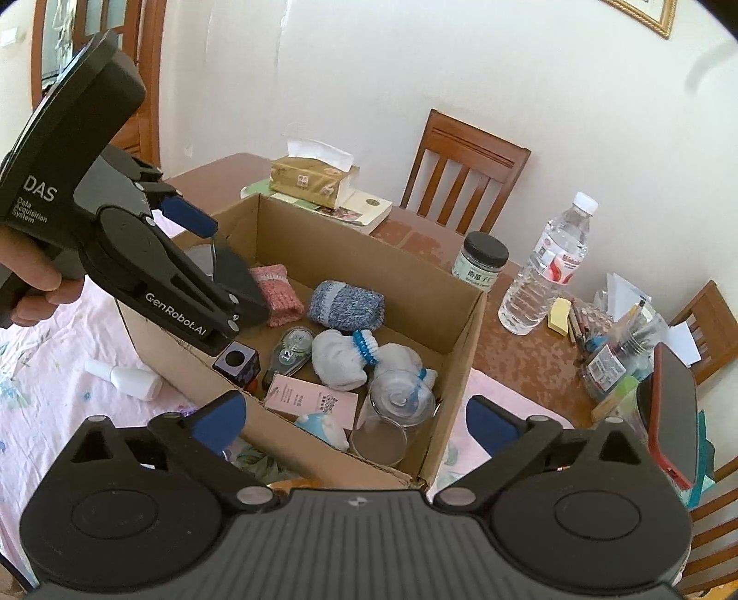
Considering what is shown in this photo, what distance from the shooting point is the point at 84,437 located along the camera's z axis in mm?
63

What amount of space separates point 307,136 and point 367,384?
137.5cm

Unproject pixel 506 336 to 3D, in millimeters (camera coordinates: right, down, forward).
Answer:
(214, 28, 460)

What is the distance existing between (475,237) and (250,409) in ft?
1.334

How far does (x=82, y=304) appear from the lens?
331 mm

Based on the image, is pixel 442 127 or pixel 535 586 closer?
pixel 535 586

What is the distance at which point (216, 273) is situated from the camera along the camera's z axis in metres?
0.221

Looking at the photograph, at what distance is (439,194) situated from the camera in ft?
3.998

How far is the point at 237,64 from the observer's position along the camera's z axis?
1.280m

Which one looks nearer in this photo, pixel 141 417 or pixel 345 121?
pixel 141 417

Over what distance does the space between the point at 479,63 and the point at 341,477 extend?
1.274m

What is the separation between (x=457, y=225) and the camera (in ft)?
4.067

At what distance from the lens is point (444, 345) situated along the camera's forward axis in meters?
0.390

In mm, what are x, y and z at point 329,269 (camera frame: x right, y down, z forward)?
(-33, -55, 403)

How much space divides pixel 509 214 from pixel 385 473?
1.220 meters

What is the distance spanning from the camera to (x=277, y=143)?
1.462 m

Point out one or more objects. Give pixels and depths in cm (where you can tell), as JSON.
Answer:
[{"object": "light-blue toy", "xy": [323, 427]}, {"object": "small white bottle", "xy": [122, 374], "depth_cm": 27.5}, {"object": "black oval case", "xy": [245, 285], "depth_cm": 22.0}, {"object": "pink cloth", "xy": [56, 406]}]

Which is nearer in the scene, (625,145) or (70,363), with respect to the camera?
(70,363)
